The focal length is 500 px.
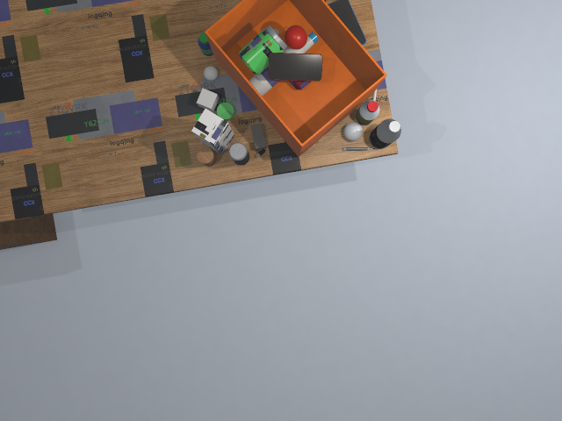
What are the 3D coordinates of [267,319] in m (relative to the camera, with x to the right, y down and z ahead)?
(-0.065, 0.522, 2.394)

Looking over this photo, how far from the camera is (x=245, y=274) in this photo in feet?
7.865

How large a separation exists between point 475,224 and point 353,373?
36.55 inches

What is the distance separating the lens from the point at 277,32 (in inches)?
61.07

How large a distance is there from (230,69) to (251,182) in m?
1.006

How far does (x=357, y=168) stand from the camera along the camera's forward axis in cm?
240.9

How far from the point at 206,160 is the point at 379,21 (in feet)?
4.641

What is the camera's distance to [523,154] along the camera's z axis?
2.416 meters

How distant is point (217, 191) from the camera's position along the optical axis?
2.403m

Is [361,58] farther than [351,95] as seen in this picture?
No

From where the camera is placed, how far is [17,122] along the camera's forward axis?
1.546 metres

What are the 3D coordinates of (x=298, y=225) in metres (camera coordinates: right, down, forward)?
(0.082, 0.074, 2.403)

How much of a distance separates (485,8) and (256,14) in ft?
4.891

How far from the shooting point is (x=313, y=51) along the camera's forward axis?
61.14 inches

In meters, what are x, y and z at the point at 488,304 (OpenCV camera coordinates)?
(1.006, 0.457, 2.402)

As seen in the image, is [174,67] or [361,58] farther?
[174,67]

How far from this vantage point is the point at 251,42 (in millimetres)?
1381

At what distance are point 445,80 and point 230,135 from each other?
4.579ft

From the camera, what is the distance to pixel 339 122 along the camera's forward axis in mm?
1542

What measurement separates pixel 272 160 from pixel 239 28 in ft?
1.314
